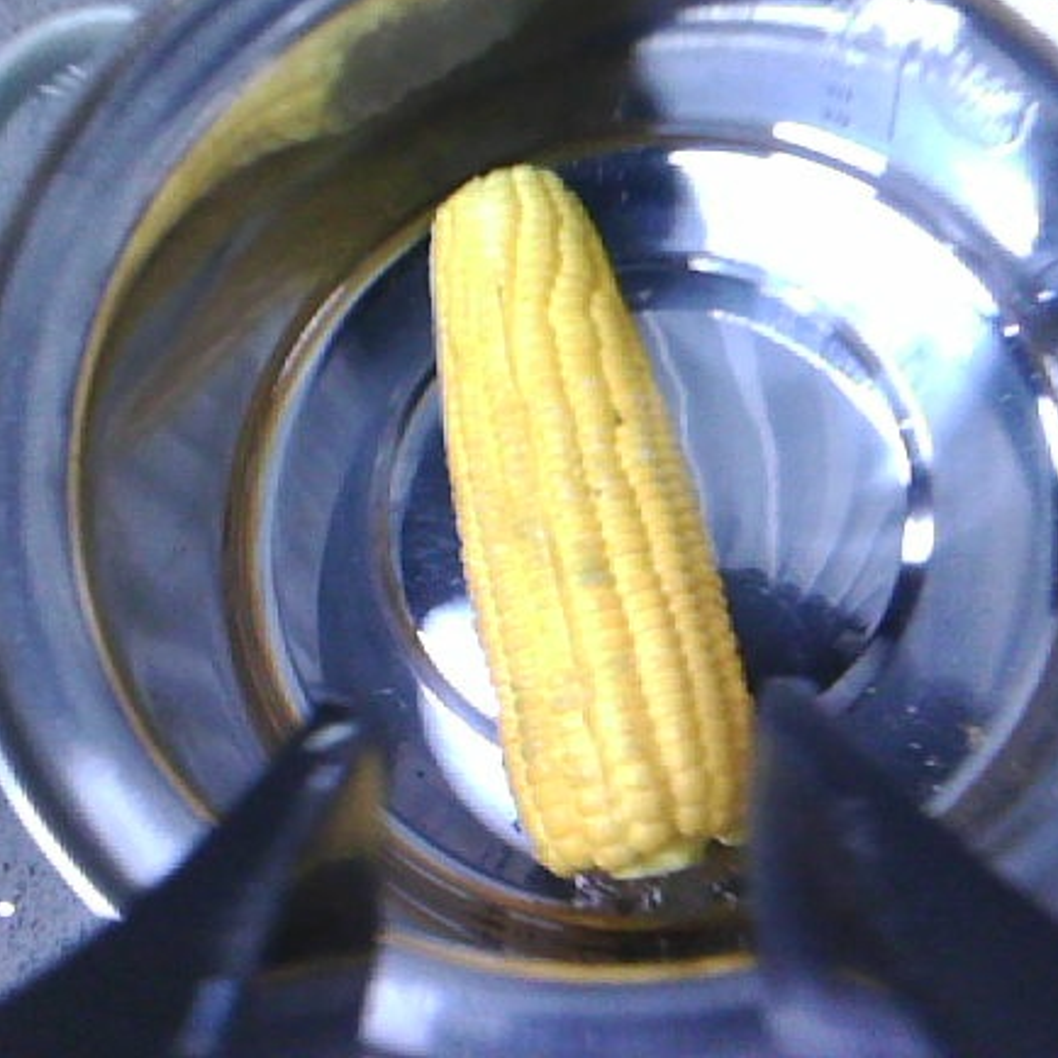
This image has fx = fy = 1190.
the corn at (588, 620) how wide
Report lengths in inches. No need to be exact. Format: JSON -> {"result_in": 2}
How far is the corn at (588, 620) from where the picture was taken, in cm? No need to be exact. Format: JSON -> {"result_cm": 22}
